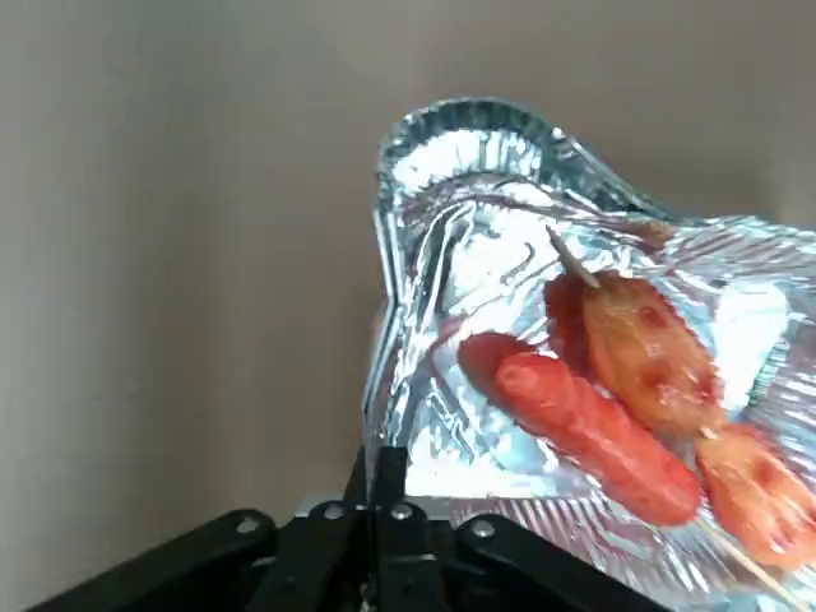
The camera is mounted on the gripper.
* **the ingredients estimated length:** 79 millimetres.
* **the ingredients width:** 24 millimetres.
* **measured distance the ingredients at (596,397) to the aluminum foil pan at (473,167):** 86 millimetres.
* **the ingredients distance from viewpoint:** 160 millimetres.
